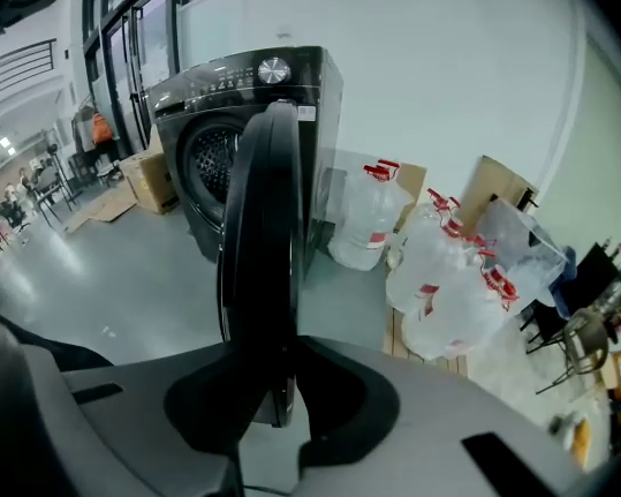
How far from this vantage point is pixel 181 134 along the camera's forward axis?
39.6 centimetres

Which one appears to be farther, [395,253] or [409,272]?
[395,253]

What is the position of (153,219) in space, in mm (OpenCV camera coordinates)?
(-1233, -235, 1051)

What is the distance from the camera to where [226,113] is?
33.7 centimetres

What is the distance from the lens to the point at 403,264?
2.562 feet

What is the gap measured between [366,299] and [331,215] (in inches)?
22.60

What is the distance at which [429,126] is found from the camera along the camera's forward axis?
79.9 cm

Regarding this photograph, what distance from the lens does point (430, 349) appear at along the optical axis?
0.635 metres

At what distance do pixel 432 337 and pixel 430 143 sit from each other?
1037 mm

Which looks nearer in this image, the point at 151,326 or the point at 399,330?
the point at 151,326

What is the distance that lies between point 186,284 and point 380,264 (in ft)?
3.369

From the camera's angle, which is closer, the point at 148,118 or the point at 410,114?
the point at 410,114

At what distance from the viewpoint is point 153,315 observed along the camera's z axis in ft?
1.864

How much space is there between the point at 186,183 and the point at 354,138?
3.177ft

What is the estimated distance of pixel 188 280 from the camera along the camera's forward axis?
28.90 inches

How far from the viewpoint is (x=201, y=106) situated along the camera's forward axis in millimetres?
327

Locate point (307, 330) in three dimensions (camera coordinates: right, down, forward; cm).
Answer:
(-0.9, 32.7, 66.0)

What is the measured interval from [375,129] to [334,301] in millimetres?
994

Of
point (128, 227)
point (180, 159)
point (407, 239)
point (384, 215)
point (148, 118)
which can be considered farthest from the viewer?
point (148, 118)

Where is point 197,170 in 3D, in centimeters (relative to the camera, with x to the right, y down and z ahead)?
(-40.1, -28.7, 51.8)

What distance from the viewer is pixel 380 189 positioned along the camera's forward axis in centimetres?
66.3

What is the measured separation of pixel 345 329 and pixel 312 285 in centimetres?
24.3

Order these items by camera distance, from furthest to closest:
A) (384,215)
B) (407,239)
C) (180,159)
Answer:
(407,239) → (384,215) → (180,159)
